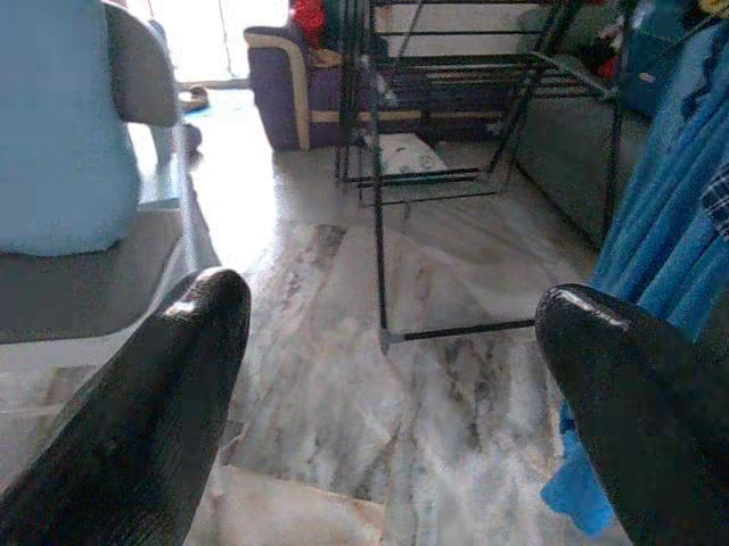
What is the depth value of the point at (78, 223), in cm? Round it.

69 centimeters.

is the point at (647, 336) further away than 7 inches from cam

No.

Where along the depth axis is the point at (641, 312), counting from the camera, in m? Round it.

0.08 meters.

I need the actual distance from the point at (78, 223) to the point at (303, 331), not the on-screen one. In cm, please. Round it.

55 centimeters.

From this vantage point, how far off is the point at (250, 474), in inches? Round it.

33 inches.

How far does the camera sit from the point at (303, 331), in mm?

1118 millimeters.

